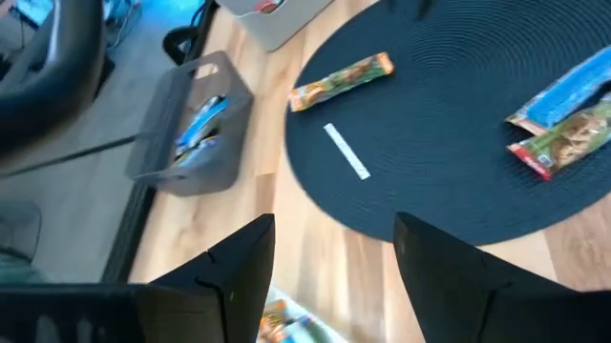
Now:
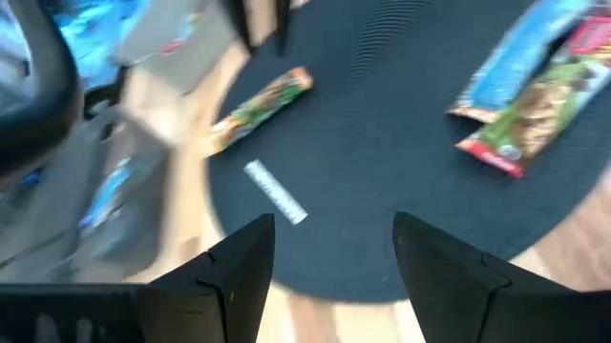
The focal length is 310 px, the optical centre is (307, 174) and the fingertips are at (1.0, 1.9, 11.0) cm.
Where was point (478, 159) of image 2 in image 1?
[520, 160]
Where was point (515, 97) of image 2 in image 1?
[561, 120]
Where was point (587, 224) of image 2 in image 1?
[587, 222]
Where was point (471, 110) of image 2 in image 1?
[525, 123]
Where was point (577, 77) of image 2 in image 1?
out of view
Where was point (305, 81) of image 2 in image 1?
[386, 67]
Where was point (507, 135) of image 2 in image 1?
[547, 148]
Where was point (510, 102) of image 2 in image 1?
[555, 123]
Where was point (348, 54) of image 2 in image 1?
[430, 52]
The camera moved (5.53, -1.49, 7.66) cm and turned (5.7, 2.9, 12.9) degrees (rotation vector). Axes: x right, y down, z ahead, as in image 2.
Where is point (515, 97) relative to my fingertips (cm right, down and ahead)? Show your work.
Match in image 1: (561, 120)
Lens distortion: small
Corrected for the turn = (561, 120) rotated by (-5.7, -2.9, -12.9) degrees = (517, 102)
Shift in y = 102 - 97 = 5 px, too small to triangulate
Depth by eye: about 20.7 cm
Right of the camera = (x - centre x) * depth / focal length = (515 - 307) * 20.7 / 310 = 13.9 cm
Down from the camera = (y - centre y) * depth / focal length = (97 - 174) * 20.7 / 310 = -5.1 cm
Offset = (right, down, depth) - fingertips = (13.9, -5.1, 20.7) - (1.0, 1.9, 11.0) = (12.9, -7.0, 9.7) cm
Between the fingers? no
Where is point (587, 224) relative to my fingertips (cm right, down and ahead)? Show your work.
Match in image 1: (587, 222)
Lens distortion: small
Corrected for the turn = (587, 222) rotated by (-5.7, -2.9, -12.9) degrees = (569, 191)
Shift in y = 191 - 224 = -33 px
Pixels from centre = 191 - 174 = 17 px
Depth = (focal length * move down - pixels from centre * move ahead) / shift = (310 * (-1.49) - 17 * 7.66) / (-33) = (-461.9 - 130.22) / (-33) = -592.12 / (-33) = 17.9 cm
Right of the camera: about 16.4 cm
Down from the camera: about 2.9 cm
Offset = (right, down, depth) - fingertips = (16.4, 2.9, 17.9) - (1.0, 1.9, 11.0) = (15.4, 1.0, 6.9) cm
Between the fingers? no
